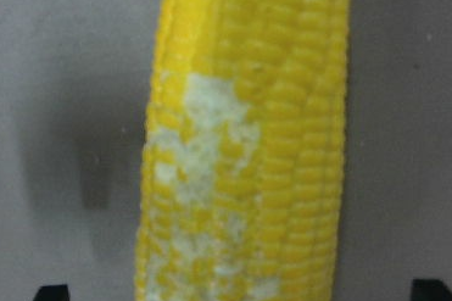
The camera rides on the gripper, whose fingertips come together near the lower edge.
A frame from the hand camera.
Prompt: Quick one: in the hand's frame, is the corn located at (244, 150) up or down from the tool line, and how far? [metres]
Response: 0.050 up

